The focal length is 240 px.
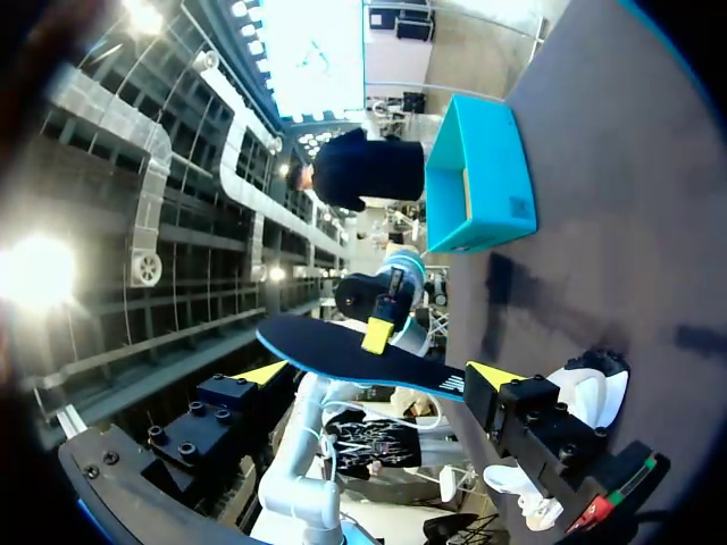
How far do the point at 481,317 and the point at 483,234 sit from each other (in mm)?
284

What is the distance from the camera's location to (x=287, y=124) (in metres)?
5.297

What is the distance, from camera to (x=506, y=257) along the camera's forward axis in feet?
1.627

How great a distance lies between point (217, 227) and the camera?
156.18 inches

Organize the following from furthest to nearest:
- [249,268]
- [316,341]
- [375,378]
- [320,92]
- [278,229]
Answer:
[278,229]
[249,268]
[320,92]
[316,341]
[375,378]

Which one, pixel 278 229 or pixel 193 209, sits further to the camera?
pixel 278 229

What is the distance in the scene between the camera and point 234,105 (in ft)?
10.341

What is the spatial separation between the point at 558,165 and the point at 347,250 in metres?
6.806

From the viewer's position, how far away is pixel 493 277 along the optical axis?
559mm

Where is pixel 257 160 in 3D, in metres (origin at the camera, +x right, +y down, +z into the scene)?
(-2.914, -2.830, 4.666)

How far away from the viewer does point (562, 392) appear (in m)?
0.174

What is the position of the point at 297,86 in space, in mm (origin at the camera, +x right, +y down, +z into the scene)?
(-566, -1321, 1174)

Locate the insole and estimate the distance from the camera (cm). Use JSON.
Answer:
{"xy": [340, 352], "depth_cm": 21.8}

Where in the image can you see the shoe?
[592, 386]

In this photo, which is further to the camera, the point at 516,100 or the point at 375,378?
the point at 516,100

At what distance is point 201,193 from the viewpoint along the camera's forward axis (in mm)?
3333

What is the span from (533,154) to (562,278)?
24.2 centimetres

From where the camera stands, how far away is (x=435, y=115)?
11.995 feet

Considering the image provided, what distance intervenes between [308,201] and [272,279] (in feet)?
8.706
